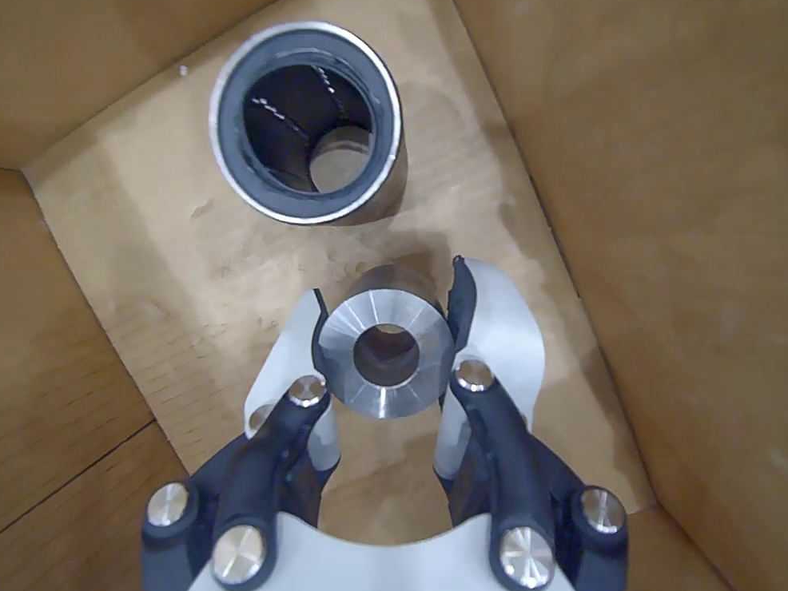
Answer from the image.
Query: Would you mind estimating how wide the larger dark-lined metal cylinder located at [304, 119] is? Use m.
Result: 0.050 m
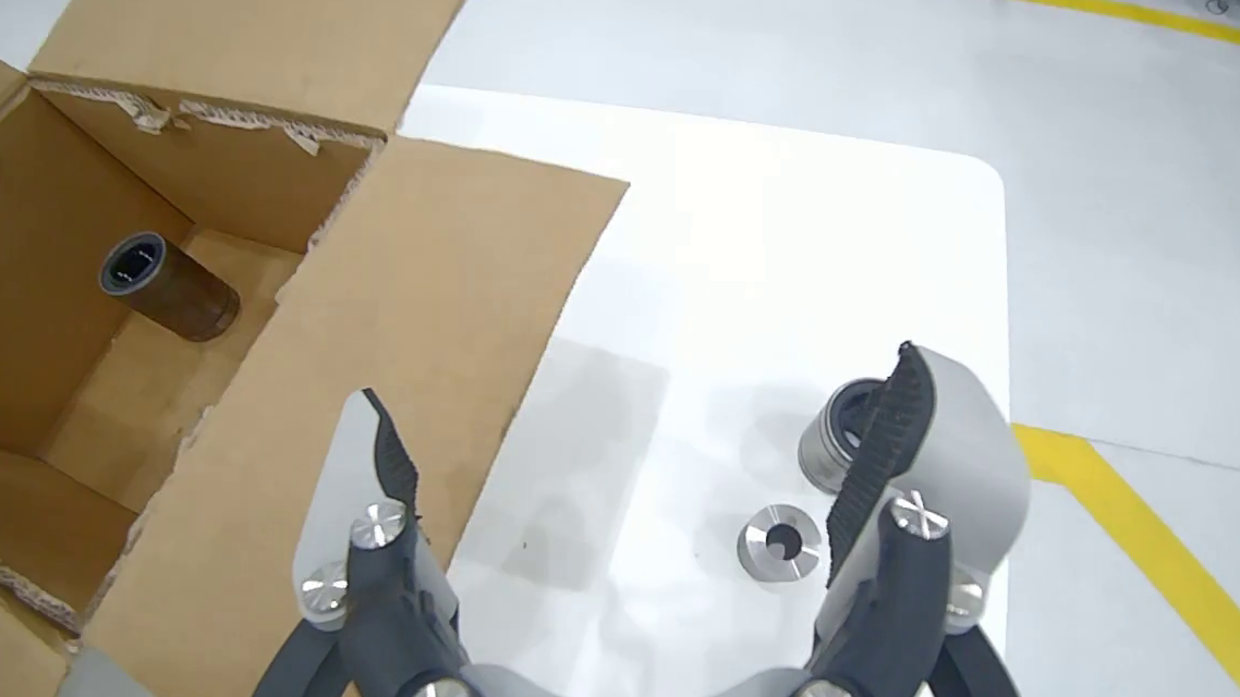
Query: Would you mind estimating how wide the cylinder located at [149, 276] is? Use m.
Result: 0.051 m
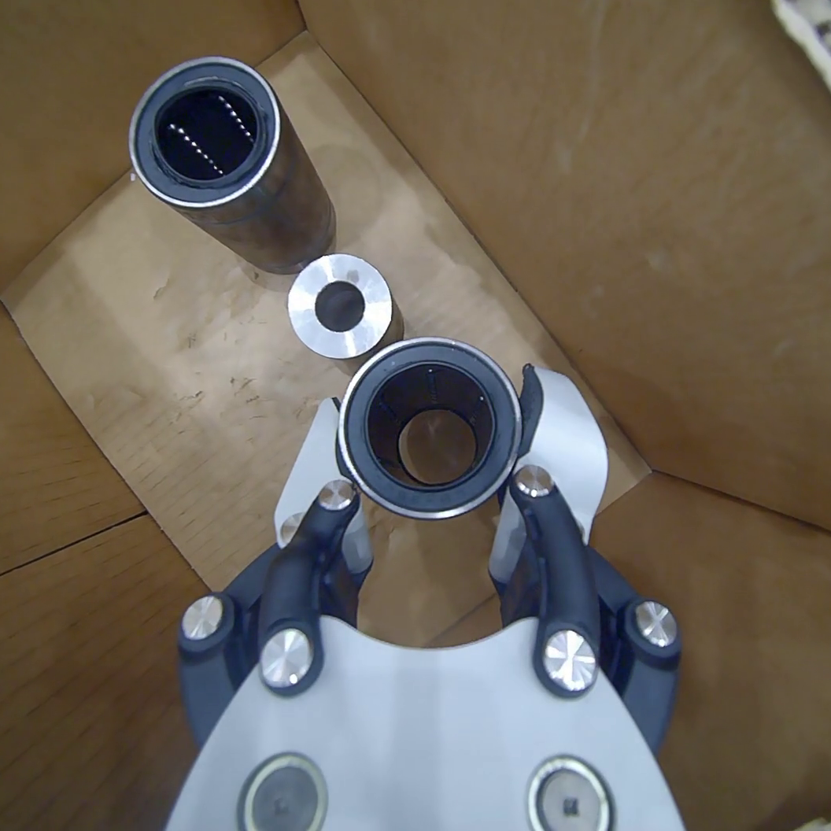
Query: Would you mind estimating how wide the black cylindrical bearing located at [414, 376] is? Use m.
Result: 0.048 m
